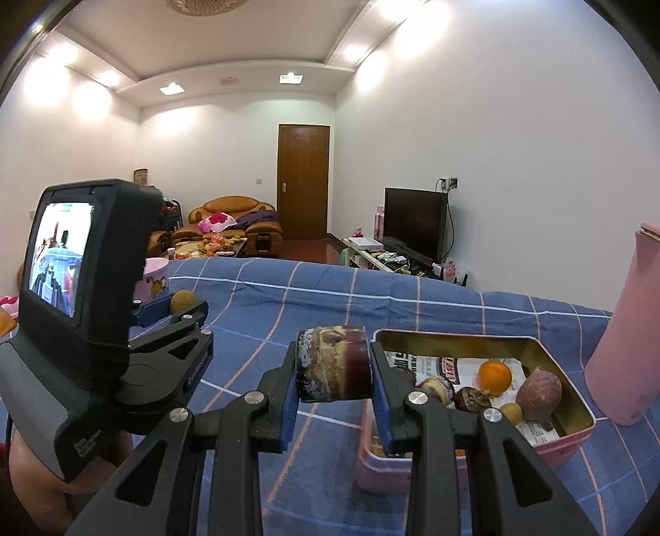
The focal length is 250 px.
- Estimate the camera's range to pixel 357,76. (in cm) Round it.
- 269 centimetres
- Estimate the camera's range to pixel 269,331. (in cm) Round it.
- 32 centimetres
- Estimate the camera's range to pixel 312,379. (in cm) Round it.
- 9 centimetres
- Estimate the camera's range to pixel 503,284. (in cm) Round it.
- 113 centimetres
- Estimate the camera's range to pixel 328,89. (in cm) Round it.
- 346 centimetres
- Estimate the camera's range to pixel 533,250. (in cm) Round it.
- 92 centimetres
